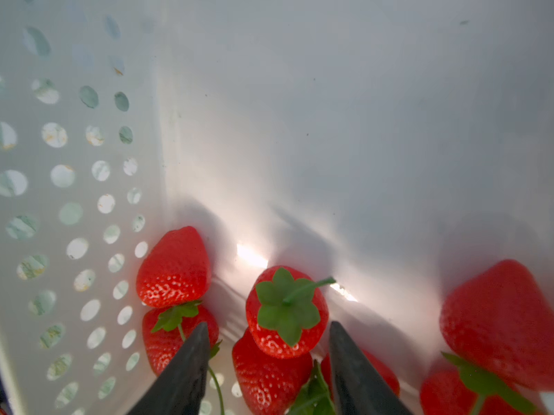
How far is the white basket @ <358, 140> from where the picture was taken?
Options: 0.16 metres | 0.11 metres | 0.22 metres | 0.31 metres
0.11 metres
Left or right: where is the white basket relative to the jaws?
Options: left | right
right
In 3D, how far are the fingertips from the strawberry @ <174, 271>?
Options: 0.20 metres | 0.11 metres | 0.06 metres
0.06 metres
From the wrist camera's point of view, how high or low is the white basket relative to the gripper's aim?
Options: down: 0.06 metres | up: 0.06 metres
up: 0.06 metres
